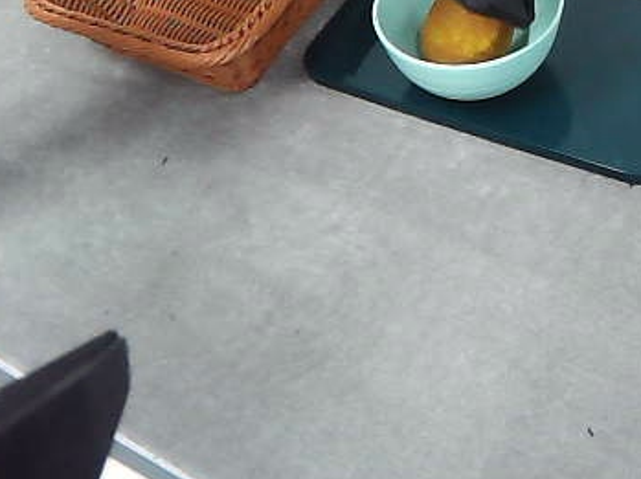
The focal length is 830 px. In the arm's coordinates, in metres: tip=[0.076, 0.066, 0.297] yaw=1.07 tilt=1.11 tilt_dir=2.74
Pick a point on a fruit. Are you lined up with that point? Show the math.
Fruit: at (450, 35)
Where the gripper would land if lowered vertically: below the image
Gap right in the image ≈ -0.033 m
Gap up in the image ≈ 0.339 m
Image right, in the arm's axes = (cos(yaw), sin(yaw)) = (cos(1.07), sin(1.07)) = (0.480, 0.877)
Image up, in the arm's axes = (-sin(yaw), cos(yaw)) = (-0.877, 0.480)
Move = gap right · image right + gap up · image up = -0.033 · (0.480, 0.877) + 0.339 · (-0.877, 0.480) = (-0.313, 0.134) m
Goal = tip + move = (0.076, 0.066) + (-0.313, 0.134) = (-0.237, 0.200) m
Length of the move = √((-0.313)² + 0.134²) = 0.340 m
Lined up (within 0.02 m)? 0.340 ≥ 0.02, so no
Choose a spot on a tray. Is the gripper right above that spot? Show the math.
Tray: at (638, 89)
Where the gripper would land if lowered vertically: below the image
Gap right in the image ≈ 0.079 m
Gap up in the image ≈ 0.322 m
Image right, in the arm's axes = (cos(yaw), sin(yaw)) = (cos(1.07), sin(1.07)) = (0.480, 0.877)
Image up, in the arm's axes = (-sin(yaw), cos(yaw)) = (-0.877, 0.480)
Move = gap right · image right + gap up · image up = 0.079 · (0.480, 0.877) + 0.322 · (-0.877, 0.480) = (-0.244, 0.224) m
Goal = tip + move = (0.076, 0.066) + (-0.244, 0.224) = (-0.168, 0.290) m
Length of the move = √((-0.244)² + 0.224²) = 0.331 m
Lined up (within 0.02 m)? 0.331 ≥ 0.02, so no
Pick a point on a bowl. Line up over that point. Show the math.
Bowl: at (408, 13)
Where the gripper would land if lowered vertically: below the image
Gap right in the image ≈ -0.061 m
Gap up in the image ≈ 0.371 m
Image right, in the arm's axes = (cos(yaw), sin(yaw)) = (cos(1.07), sin(1.07)) = (0.480, 0.877)
Image up, in the arm's axes = (-sin(yaw), cos(yaw)) = (-0.877, 0.480)
Move = gap right · image right + gap up · image up = -0.061 · (0.480, 0.877) + 0.371 · (-0.877, 0.480) = (-0.355, 0.125) m
Goal = tip + move = (0.076, 0.066) + (-0.355, 0.125) = (-0.279, 0.191) m
Length of the move = √((-0.355)² + 0.125²) = 0.376 m
Lined up to begin with (within 0.02 m)? 0.376 ≥ 0.02, so no
